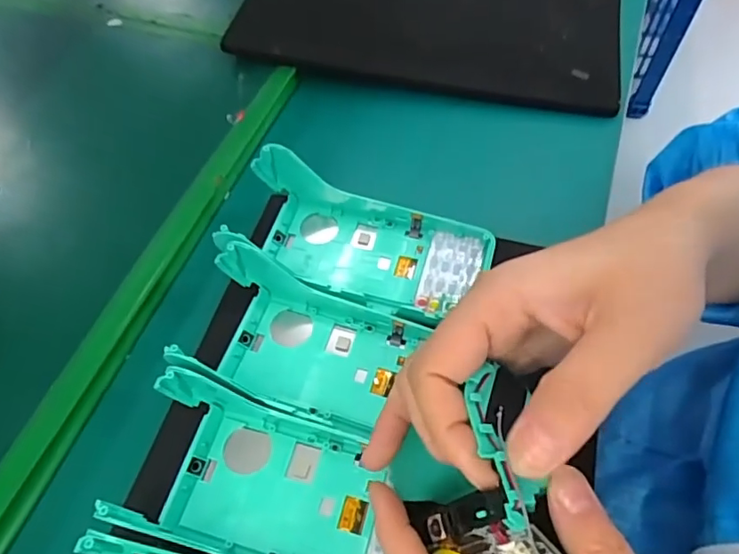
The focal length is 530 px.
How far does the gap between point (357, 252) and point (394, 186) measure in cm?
14.8

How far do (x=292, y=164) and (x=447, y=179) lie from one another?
7.13 inches

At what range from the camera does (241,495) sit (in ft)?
0.97

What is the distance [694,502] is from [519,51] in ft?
1.22

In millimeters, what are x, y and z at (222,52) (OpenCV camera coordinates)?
(-133, -203, 482)

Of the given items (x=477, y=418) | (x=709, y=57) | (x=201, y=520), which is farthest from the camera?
(x=709, y=57)

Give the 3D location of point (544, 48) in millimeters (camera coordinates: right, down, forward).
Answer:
(157, -205, 479)

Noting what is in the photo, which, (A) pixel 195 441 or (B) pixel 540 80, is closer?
(A) pixel 195 441

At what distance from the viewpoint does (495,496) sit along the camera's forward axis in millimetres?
183

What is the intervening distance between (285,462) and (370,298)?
0.11 m

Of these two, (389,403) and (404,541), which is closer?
(404,541)

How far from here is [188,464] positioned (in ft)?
0.99

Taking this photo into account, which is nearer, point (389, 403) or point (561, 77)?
point (389, 403)

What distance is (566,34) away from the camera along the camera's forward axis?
0.51m

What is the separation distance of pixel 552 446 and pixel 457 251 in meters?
0.21

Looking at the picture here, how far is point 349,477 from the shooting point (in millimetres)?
296

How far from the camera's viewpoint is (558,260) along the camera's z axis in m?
0.20

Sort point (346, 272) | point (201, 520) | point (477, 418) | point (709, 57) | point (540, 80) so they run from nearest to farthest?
1. point (477, 418)
2. point (201, 520)
3. point (346, 272)
4. point (540, 80)
5. point (709, 57)

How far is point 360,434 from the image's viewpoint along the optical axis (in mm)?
307

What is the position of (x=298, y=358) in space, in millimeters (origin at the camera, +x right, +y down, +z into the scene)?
(-45, 51, 335)

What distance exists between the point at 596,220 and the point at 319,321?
0.916 feet

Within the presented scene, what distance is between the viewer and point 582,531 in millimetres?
183

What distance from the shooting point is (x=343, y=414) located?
1.023ft
